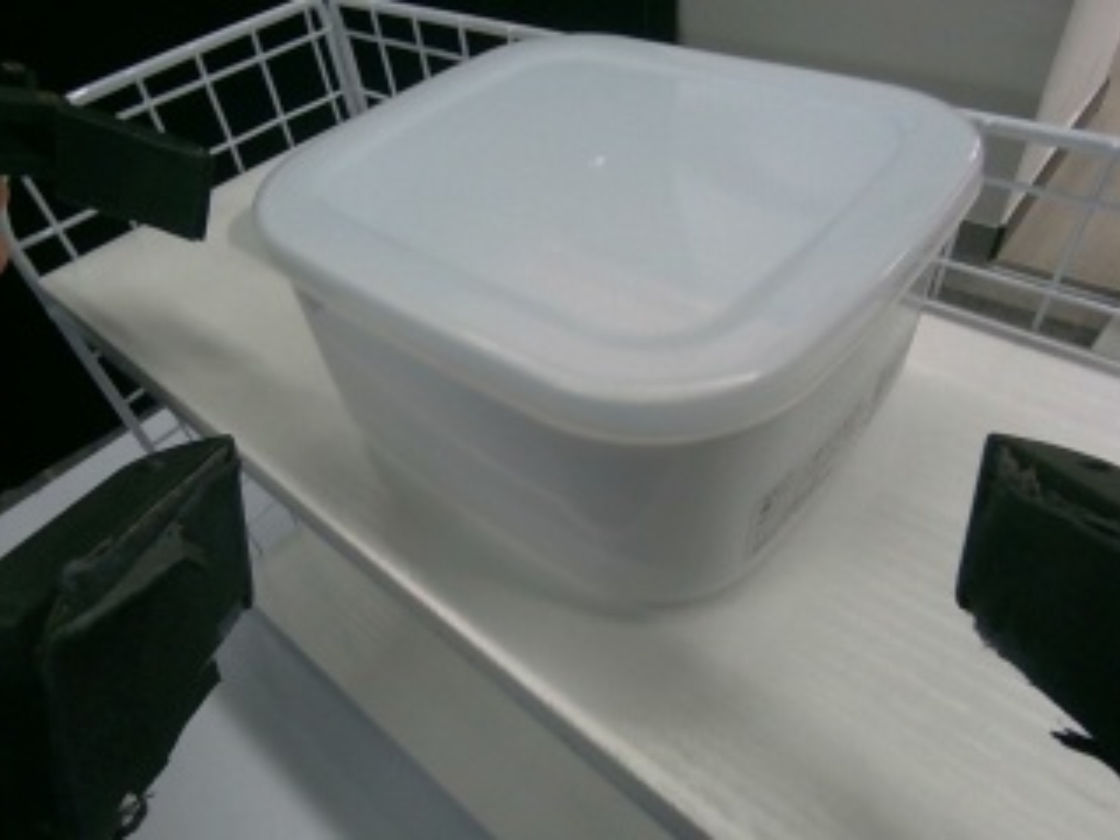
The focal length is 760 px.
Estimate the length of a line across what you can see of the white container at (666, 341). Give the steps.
Real size ≈ 12.2 cm
Edge pixels: (442, 491), (724, 61)
Size in pixels = √((724 - 442)² + (491 - 61)²) = 514 px
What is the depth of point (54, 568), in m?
0.06
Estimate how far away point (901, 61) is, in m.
1.43
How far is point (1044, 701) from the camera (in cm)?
13.0
